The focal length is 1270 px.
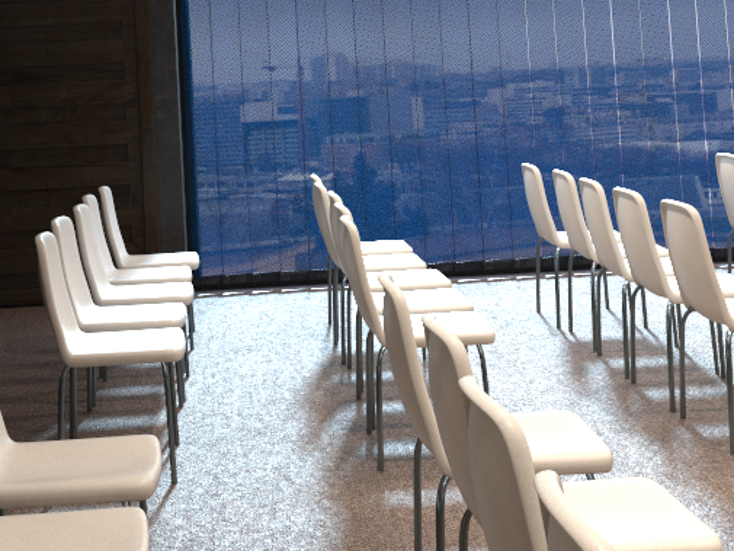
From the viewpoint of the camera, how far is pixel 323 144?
9.05 metres

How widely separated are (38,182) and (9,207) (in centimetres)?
27

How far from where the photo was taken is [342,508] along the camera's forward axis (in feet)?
14.9

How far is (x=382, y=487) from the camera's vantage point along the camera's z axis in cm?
473

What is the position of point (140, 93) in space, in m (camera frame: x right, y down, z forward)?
(-1.55, -1.22, 8.64)

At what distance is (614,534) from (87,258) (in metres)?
3.65

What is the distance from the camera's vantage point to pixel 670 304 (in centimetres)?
558

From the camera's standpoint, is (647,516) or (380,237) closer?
(647,516)

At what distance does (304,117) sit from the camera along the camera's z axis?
29.5 ft

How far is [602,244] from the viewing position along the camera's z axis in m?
6.25

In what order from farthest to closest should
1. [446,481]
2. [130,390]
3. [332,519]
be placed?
[130,390] → [332,519] → [446,481]

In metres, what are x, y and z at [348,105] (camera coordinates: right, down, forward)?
(-0.13, -1.19, 9.03)

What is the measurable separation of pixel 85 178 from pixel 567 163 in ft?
11.1

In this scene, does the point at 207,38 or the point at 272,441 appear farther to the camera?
the point at 207,38

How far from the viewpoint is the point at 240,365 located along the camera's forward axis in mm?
6754

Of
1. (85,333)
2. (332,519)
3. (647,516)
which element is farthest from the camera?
(85,333)

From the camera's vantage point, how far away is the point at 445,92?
9.06 meters

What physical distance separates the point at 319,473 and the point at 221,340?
2591 mm

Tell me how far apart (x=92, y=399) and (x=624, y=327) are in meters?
2.47

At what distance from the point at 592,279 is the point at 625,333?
0.65 meters

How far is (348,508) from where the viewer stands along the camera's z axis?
4.53m

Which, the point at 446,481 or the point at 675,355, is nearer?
the point at 446,481

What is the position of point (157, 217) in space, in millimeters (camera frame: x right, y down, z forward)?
(-1431, -385, 8767)
